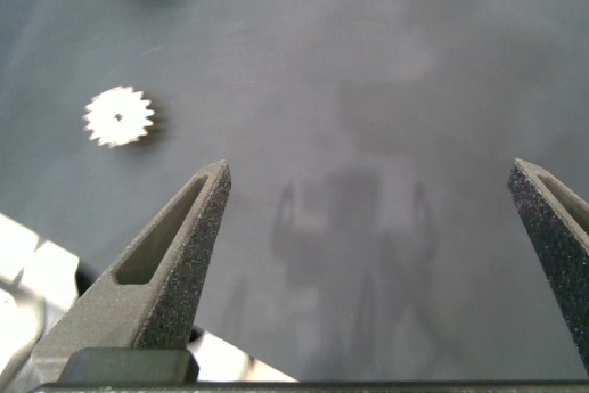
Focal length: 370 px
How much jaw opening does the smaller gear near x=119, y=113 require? The smaller gear near x=119, y=113 is approximately 1.6 inches in width.
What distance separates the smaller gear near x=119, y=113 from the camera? Along the camera's viewing axis, the smaller gear near x=119, y=113 is 10.7 inches out.
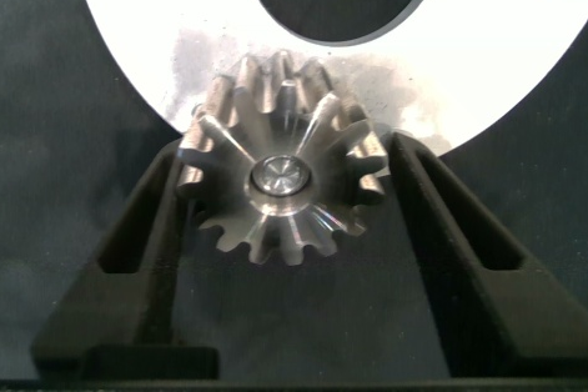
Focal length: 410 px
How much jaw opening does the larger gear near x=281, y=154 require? The larger gear near x=281, y=154 is approximately 1.8 inches in width.
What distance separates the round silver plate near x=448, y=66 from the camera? Along the camera's viewing axis, the round silver plate near x=448, y=66 is 4.3 inches out.
